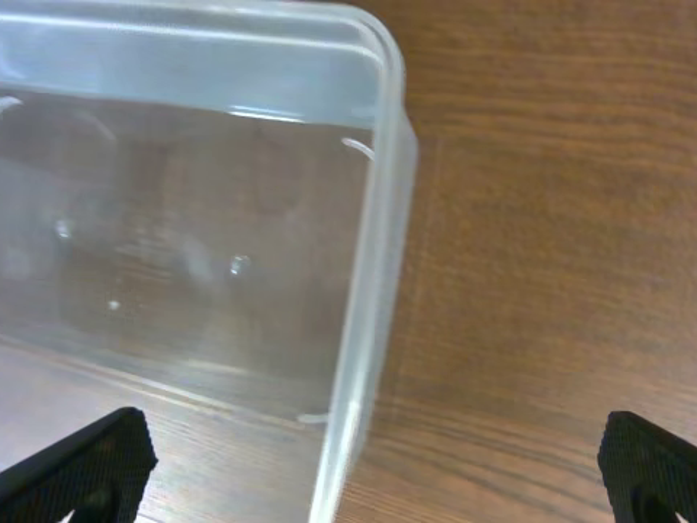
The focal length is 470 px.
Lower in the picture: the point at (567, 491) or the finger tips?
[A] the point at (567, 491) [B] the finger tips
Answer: [A] the point at (567, 491)
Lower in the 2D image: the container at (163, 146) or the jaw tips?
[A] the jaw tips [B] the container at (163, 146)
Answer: [A] the jaw tips
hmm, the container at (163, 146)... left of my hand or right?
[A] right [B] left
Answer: [B] left
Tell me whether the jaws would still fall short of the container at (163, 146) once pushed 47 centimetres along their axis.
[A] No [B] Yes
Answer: [A] No
